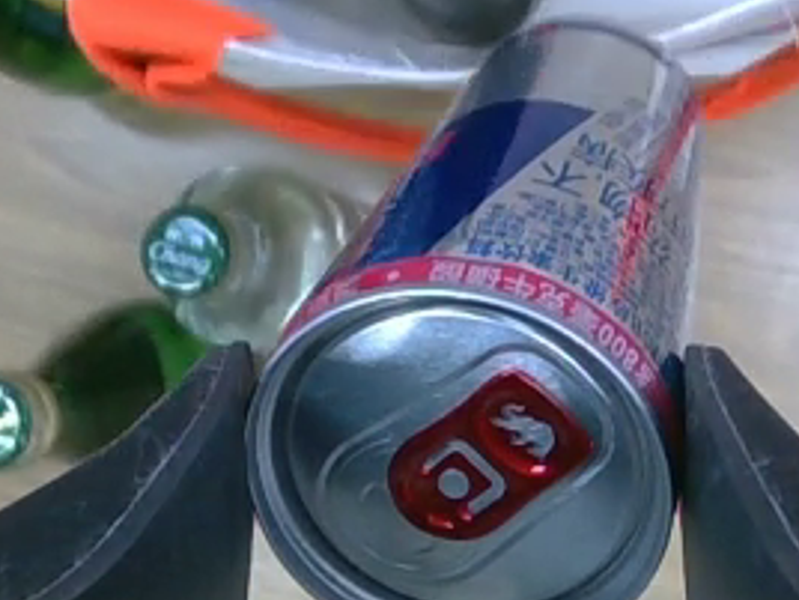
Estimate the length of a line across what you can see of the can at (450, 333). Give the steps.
True size ~ 4.6 cm
Endpoints: (292, 321), (679, 351)
Size in pixels = sqrt((679 - 292)**2 + (351 - 321)**2) = 388 px
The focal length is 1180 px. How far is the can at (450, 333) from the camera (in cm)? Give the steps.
Distance from the camera = focal length * true size / size in pixels = 1180 * 4.6 / 388 = 14.0 cm
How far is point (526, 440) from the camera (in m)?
0.131
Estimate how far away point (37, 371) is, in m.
0.362
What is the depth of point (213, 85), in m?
0.291
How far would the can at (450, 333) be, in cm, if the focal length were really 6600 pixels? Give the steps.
Distance from the camera = focal length * true size / size in pixels = 6600 * 4.6 / 388 = 78.2 cm
